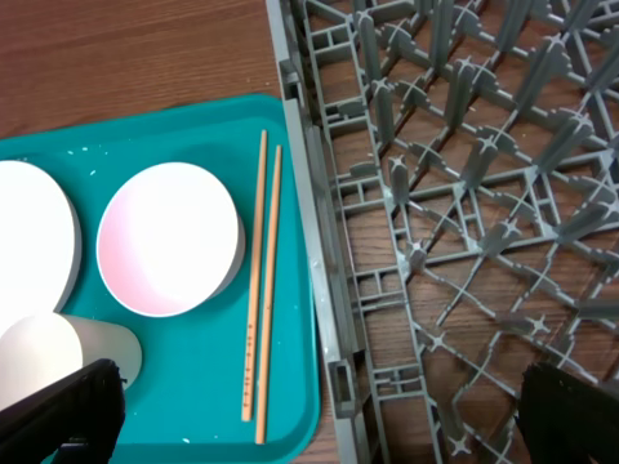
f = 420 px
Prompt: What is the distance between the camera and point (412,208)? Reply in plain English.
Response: From where the picture was taken, point (412,208) is about 328 mm away.

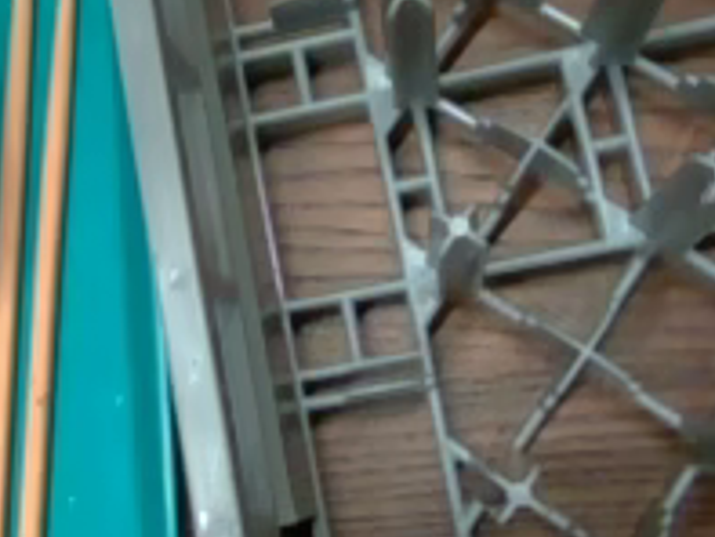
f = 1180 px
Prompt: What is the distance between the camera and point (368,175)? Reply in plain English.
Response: From where the picture was taken, point (368,175) is about 336 mm away.

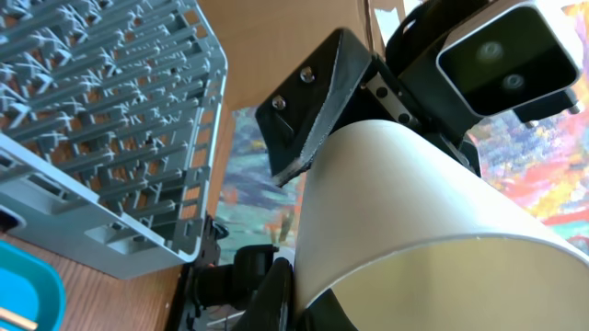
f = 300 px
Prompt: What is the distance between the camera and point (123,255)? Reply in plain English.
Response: From where the picture was taken, point (123,255) is about 341 mm away.

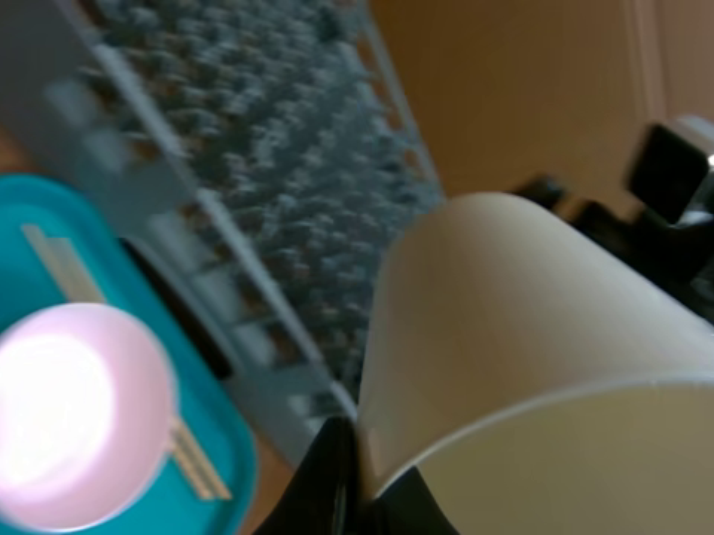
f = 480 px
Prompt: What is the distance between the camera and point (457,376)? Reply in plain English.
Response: From where the picture was taken, point (457,376) is about 70 mm away.

